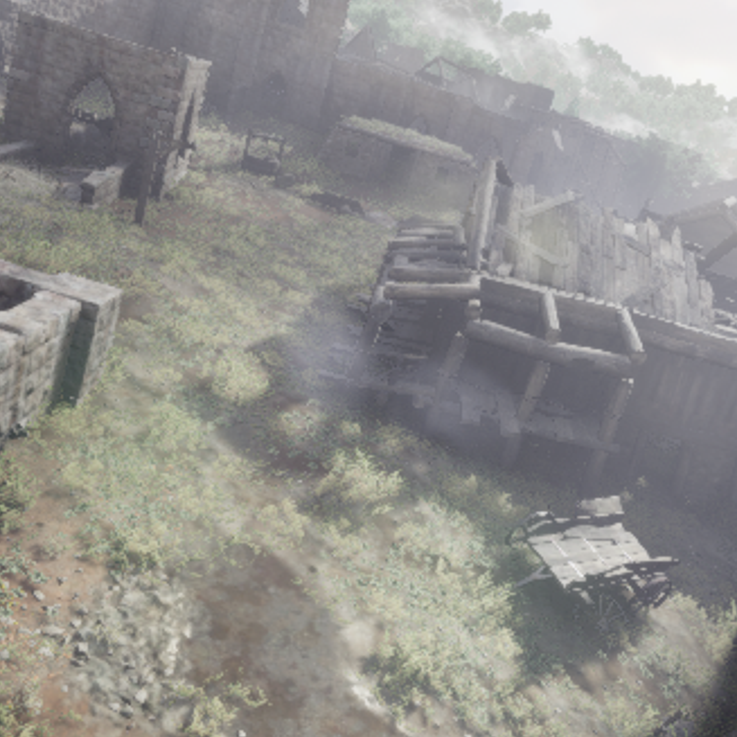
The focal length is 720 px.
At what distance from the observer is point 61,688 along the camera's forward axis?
1025 centimetres

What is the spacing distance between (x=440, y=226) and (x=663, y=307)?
10.6 metres

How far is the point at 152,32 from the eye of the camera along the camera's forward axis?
1783 inches

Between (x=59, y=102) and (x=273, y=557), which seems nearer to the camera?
(x=273, y=557)

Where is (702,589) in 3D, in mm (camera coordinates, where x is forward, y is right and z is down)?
(17197, 8068, 5235)

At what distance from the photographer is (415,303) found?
2730 cm

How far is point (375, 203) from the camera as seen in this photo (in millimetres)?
39250

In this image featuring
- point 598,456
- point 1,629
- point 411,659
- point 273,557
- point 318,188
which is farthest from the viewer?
point 318,188

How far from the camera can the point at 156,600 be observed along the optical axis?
12018mm

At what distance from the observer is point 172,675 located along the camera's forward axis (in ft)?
35.9

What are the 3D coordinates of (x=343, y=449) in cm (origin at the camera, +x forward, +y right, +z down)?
(1680, -46, 175)

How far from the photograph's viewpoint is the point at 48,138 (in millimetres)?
28585

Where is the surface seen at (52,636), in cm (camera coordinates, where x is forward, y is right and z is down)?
(1089, -421, 357)

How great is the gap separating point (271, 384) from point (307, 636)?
7.42m

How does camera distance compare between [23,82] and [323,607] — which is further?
[23,82]

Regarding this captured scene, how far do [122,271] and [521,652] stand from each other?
14.3 metres

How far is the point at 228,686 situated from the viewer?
11050mm

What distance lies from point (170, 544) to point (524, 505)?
27.9ft

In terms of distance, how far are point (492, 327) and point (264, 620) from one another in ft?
30.7

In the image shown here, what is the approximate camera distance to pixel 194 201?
31.3 m

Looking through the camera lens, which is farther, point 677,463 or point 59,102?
point 59,102

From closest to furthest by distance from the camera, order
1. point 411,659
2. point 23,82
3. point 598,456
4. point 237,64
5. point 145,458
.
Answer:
1. point 411,659
2. point 145,458
3. point 598,456
4. point 23,82
5. point 237,64

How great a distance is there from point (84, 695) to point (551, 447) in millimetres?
14668
